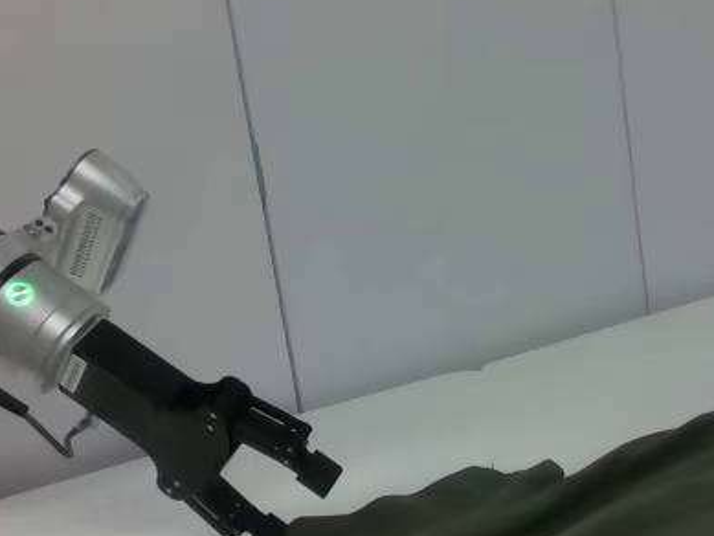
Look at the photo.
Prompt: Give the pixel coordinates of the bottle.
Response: No bottle visible

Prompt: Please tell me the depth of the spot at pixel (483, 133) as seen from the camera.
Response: 1012 millimeters

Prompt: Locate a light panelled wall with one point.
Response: (426, 131)

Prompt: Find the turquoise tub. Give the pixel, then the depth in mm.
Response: Turquoise tub not found

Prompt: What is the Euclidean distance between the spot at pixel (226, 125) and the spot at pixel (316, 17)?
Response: 120 millimeters

